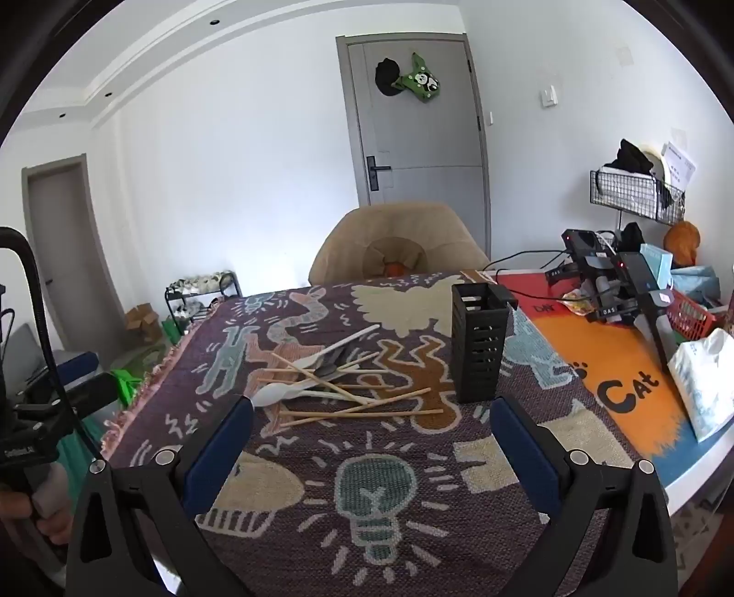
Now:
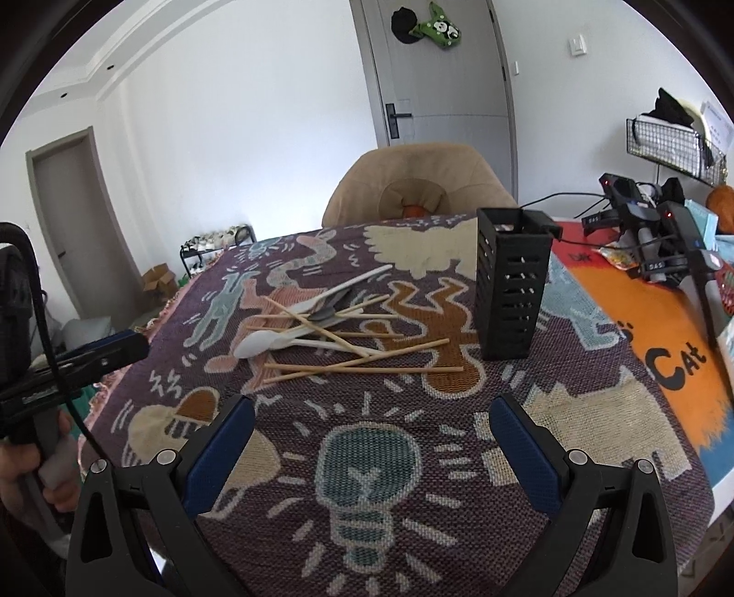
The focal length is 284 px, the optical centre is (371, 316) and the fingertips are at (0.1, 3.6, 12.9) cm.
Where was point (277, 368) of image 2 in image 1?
[291, 414]
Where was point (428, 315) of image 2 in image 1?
[412, 369]
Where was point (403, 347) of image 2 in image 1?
[394, 396]
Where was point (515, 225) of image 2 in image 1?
[482, 296]
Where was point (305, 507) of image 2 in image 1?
[330, 520]
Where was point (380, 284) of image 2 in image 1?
[370, 342]
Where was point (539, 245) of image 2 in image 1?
[499, 317]
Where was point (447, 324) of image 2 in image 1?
[428, 376]
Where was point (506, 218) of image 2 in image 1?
[474, 291]
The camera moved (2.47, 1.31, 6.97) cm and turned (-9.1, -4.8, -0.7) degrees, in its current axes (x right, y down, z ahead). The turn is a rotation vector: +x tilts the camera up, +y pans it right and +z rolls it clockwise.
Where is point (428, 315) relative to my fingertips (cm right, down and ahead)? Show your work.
Same point in image 1: (412, 369)
Lens distortion: small
With the camera's turn undone = (412, 369) rotated by (9.1, 4.8, 0.7) degrees = (435, 324)
Parallax in y = 324 - 315 = 9 px, too small to triangulate
Depth ~ 31.2 cm
Right of the camera = (x - centre x) * depth / focal length = (428 - 371) * 31.2 / 284 = 6.3 cm
Down from the camera = (y - centre y) * depth / focal length = (315 - 316) * 31.2 / 284 = -0.1 cm
From the fingertips = (right, down, depth) - fingertips = (6.3, -0.1, 31.2) - (0.1, 3.6, 12.9) = (6.2, -3.7, 18.3) cm
Between the fingers? no
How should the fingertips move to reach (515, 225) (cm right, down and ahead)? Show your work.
Same point in image 1: (482, 296)
Lens distortion: too large to triangulate
Depth ~ 22.5 cm
Right of the camera ~ 13.1 cm
Down from the camera ~ -8.3 cm
From the fingertips = (right, down, depth) - fingertips = (13.1, -8.3, 22.5) - (0.1, 3.6, 12.9) = (13.0, -11.9, 9.6) cm
Between the fingers? no
